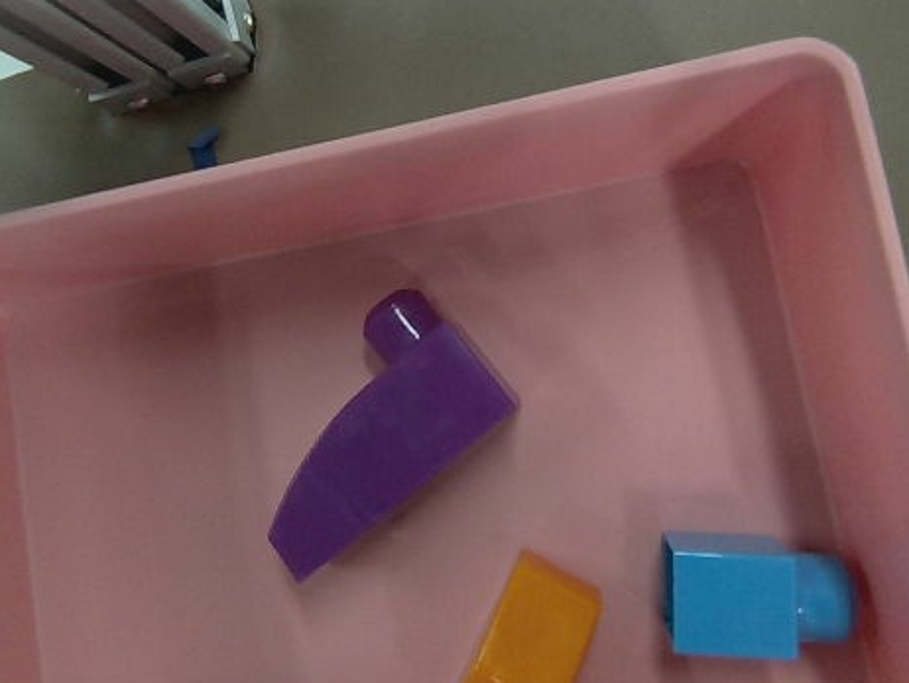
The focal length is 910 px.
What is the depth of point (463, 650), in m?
0.328
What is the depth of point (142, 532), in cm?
35.3
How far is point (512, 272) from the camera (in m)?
0.343
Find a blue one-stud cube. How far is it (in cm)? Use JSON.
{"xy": [742, 597], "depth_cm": 28.7}
